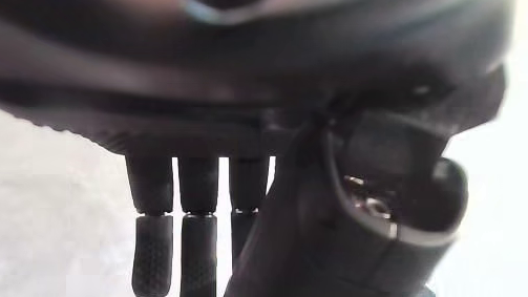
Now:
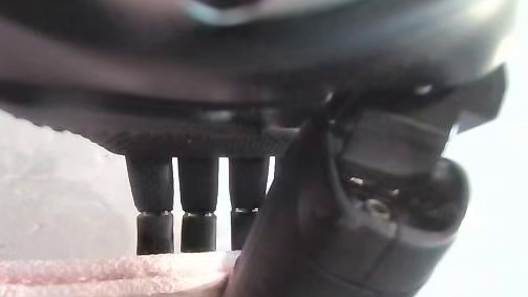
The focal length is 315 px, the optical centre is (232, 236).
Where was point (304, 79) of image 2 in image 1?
on the gripper
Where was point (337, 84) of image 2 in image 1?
on the gripper
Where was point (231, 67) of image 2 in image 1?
on the gripper
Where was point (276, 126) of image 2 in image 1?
on the gripper
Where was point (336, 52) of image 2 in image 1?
on the gripper
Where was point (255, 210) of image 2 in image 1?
on the gripper
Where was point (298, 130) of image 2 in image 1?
on the gripper
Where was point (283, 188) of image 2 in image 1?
on the gripper
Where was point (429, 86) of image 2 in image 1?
on the gripper
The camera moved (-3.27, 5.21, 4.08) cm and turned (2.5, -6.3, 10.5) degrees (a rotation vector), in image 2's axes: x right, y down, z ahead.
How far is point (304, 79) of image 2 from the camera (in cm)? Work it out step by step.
In image 1: it moves with the camera, so can't triangulate
Depth ~ 4.8 cm
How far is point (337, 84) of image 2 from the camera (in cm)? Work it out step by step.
In image 1: it moves with the camera, so can't triangulate
Depth ~ 4.9 cm
